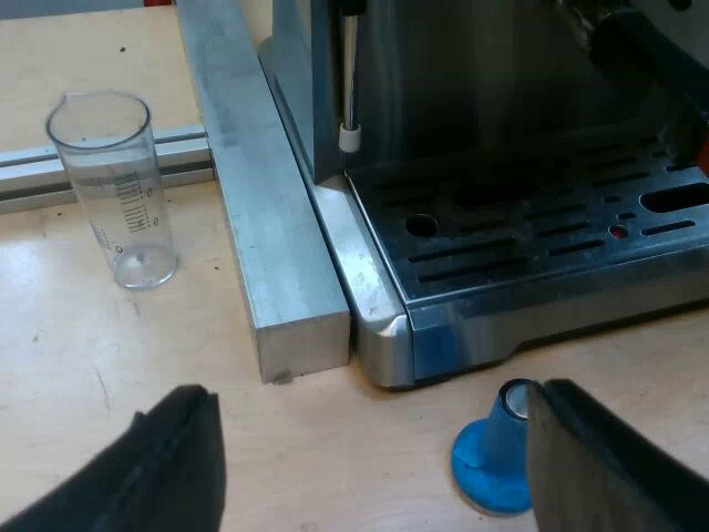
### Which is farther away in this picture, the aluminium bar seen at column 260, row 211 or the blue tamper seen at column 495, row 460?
the aluminium bar

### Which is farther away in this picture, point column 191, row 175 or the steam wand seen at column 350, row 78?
point column 191, row 175

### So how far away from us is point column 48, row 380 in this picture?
~38.1 cm

